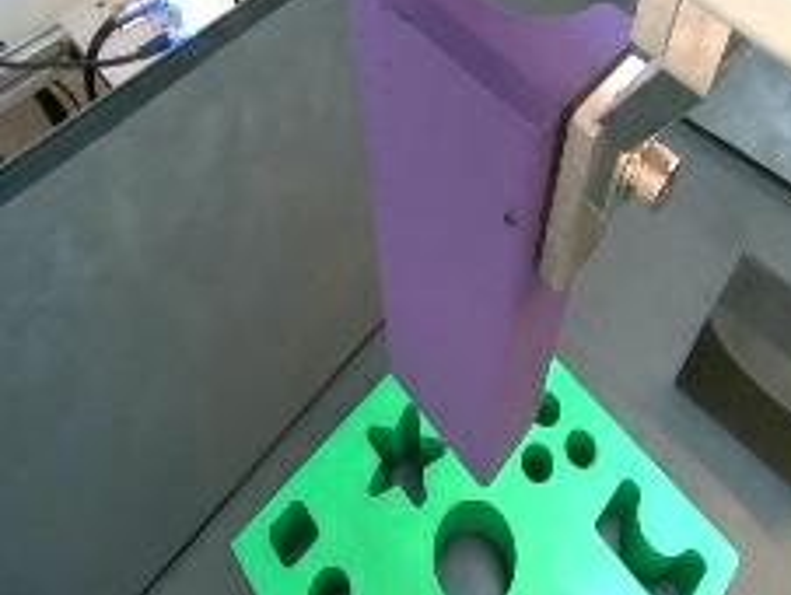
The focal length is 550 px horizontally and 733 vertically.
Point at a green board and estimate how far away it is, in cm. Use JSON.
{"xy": [614, 579], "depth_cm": 33.6}
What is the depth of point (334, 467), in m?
0.372
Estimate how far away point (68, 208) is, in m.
0.352
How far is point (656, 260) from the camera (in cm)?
51.1
